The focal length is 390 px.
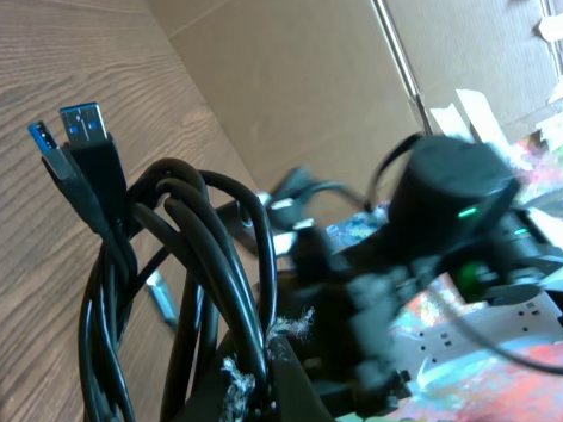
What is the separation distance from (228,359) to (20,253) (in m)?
0.244

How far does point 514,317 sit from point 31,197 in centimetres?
51.1

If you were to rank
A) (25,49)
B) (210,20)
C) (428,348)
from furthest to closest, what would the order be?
(210,20)
(428,348)
(25,49)

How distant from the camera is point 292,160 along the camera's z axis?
96.6 cm

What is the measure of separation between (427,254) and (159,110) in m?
0.487

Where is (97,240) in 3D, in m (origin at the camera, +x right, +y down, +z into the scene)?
(-0.162, 0.026, 0.331)

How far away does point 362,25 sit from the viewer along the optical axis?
2.802 feet

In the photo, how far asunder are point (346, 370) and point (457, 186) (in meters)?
0.127

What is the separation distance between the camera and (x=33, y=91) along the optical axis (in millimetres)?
341

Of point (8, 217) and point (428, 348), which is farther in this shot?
point (428, 348)

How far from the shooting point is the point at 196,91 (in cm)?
87.4

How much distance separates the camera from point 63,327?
0.258 metres

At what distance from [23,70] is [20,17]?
0.260 feet

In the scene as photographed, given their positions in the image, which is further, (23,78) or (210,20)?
(210,20)

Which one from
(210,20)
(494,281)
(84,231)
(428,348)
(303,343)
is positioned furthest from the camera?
(210,20)

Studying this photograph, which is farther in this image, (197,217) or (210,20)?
(210,20)

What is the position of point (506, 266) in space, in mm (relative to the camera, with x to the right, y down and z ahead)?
(163, 40, 287)

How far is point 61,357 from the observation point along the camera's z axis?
0.247m

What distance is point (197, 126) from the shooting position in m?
0.759

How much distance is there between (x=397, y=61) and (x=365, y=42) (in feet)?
0.284

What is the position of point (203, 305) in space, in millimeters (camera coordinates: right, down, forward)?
(-19, 23, 93)

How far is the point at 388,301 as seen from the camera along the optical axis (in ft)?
0.850

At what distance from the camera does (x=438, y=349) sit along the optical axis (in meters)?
0.477
